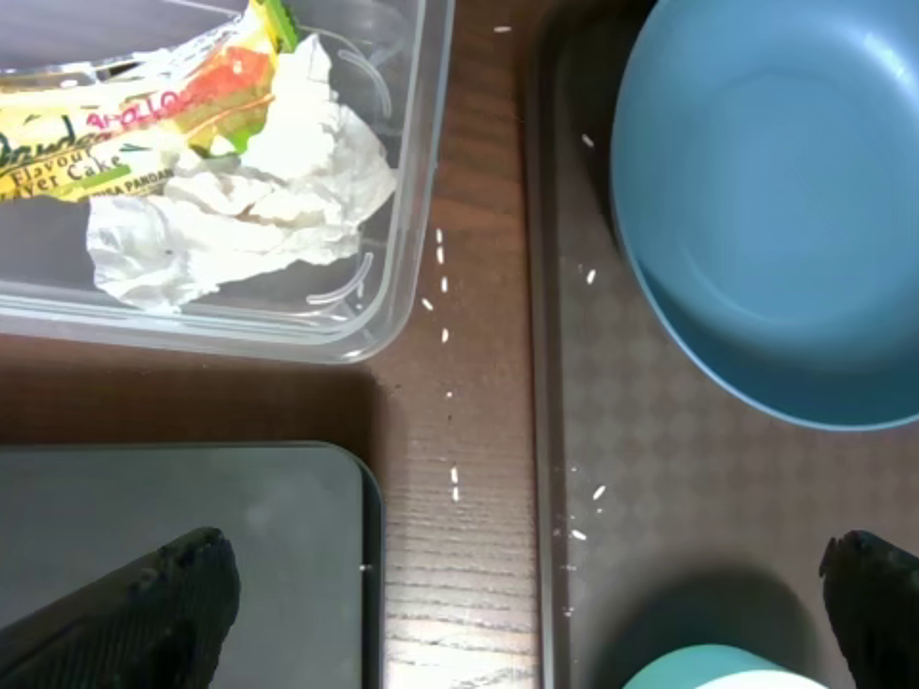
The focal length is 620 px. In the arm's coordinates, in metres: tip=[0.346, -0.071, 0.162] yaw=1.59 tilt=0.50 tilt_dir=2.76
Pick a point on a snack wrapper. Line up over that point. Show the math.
Snack wrapper: pixel (71, 133)
Spot straight below the gripper: (441, 427)
Gap right in the image ≈ -0.126 m
Gap up in the image ≈ 0.103 m
Image right, in the arm's axes = (cos(yaw), sin(yaw)) = (cos(1.59), sin(1.59)) = (-0.019, 1.000)
Image up, in the arm's axes = (-sin(yaw), cos(yaw)) = (-1.000, -0.019)
Move = gap right × image right + gap up × image up = -0.126 × (-0.019, 1.000) + 0.103 × (-1.000, -0.019) = (-0.101, -0.128) m
Goal = tip + move = (0.346, -0.071) + (-0.101, -0.128) = (0.245, -0.199) m
Distance to move = √((-0.101)² + (-0.128)²) = 0.163 m
Lined up to begin with (within 0.02 m)? 0.163 ≥ 0.02, so no
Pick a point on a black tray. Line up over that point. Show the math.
Black tray: pixel (736, 487)
Spot straight below the gripper: (441, 427)
Gap right in the image ≈ 0.133 m
Gap up in the image ≈ -0.030 m
Image right, in the arm's axes = (cos(yaw), sin(yaw)) = (cos(1.59), sin(1.59)) = (-0.019, 1.000)
Image up, in the arm's axes = (-sin(yaw), cos(yaw)) = (-1.000, -0.019)
Move = gap right × image right + gap up × image up = 0.133 × (-0.019, 1.000) + (-0.030) × (-1.000, -0.019) = (0.027, 0.134) m
Goal = tip + move = (0.346, -0.071) + (0.027, 0.134) = (0.373, 0.063) m
Distance to move = √(0.027² + 0.134²) = 0.137 m
Lined up to begin with (within 0.02 m)? 0.137 ≥ 0.02, so no
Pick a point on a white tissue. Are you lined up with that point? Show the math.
White tissue: pixel (263, 209)
Spot straight below the gripper: (441, 427)
Gap right in the image ≈ -0.063 m
Gap up in the image ≈ 0.079 m
Image right, in the arm's axes = (cos(yaw), sin(yaw)) = (cos(1.59), sin(1.59)) = (-0.019, 1.000)
Image up, in the arm's axes = (-sin(yaw), cos(yaw)) = (-1.000, -0.019)
Move = gap right × image right + gap up × image up = -0.063 × (-0.019, 1.000) + 0.079 × (-1.000, -0.019) = (-0.078, -0.065) m
Goal = tip + move = (0.346, -0.071) + (-0.078, -0.065) = (0.268, -0.136) m
Distance to move = √((-0.078)² + (-0.065)²) = 0.102 m
Lined up (within 0.02 m)? 0.102 ≥ 0.02, so no
